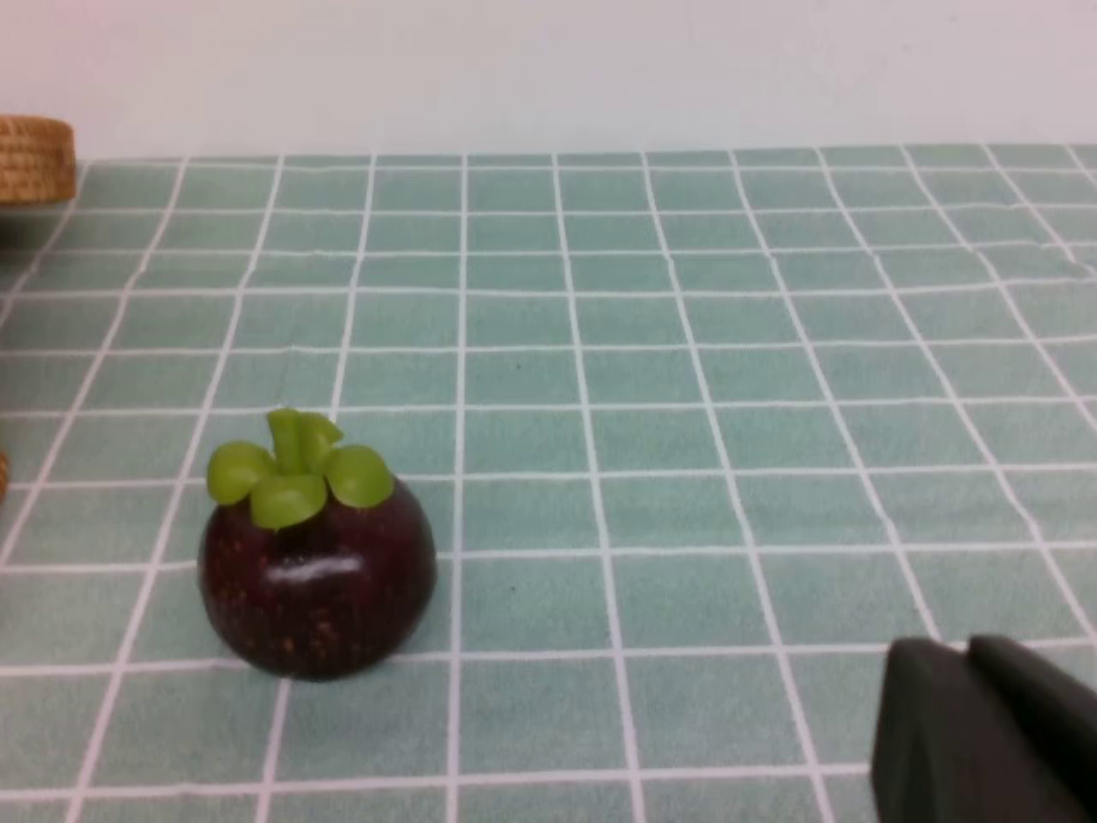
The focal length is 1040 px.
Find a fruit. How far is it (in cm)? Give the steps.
Pixel: (317, 570)
Edge pixels: (307, 678), (332, 424)
Size in pixels = sqrt((332 - 307)**2 + (678 - 424)**2) = 255 px
Actual size ~ 7.1 cm
Distance = focal length * actual size / size in pixels = 1040 * 7.1 / 255 = 29.0 cm
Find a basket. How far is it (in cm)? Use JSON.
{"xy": [36, 144], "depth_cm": 41.7}
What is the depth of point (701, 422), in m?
0.41
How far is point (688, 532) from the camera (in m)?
0.36
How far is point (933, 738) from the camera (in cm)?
9.4
